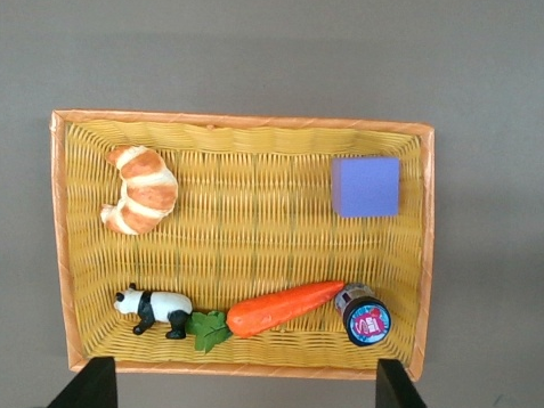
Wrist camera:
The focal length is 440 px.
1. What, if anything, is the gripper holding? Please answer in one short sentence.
The gripper is not holding anything.
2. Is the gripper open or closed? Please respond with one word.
Open
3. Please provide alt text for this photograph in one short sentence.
A yellow woven basket on a grey surface contains a croissant, a blue-purple block, a panda figurine, a carrot and a small dark-lidded jar.
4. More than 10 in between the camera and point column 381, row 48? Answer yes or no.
Yes.
